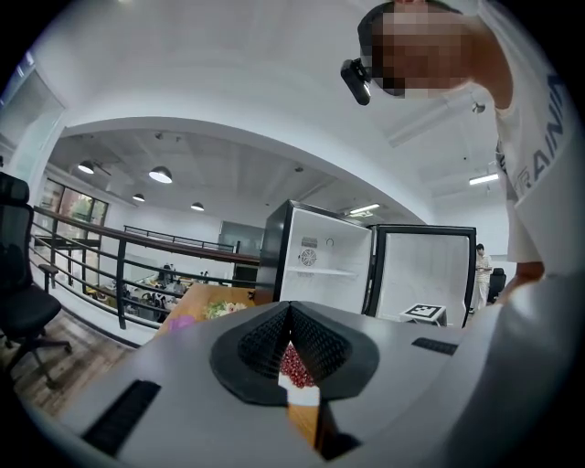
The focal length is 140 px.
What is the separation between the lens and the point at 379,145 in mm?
2023

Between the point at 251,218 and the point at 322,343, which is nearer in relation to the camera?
the point at 322,343

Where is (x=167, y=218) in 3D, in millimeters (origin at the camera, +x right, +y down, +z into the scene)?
(-4846, -660, 4395)

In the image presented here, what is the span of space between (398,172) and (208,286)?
3443 mm

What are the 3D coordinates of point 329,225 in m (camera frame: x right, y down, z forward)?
(0.158, -0.037, 0.542)

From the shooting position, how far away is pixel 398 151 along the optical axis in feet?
7.33

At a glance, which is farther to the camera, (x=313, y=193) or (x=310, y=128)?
(x=313, y=193)

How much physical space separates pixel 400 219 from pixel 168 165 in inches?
291.85

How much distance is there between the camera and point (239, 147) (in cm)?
251.8

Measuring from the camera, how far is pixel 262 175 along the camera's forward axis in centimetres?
345.8

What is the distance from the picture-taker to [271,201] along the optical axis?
4.98 metres

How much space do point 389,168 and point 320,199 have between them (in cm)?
259.7

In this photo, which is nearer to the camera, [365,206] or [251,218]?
[365,206]

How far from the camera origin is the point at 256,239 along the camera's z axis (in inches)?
228.45

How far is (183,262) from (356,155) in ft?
21.89

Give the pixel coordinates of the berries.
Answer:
(293, 366)

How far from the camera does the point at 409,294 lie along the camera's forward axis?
405 mm

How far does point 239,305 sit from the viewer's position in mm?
456
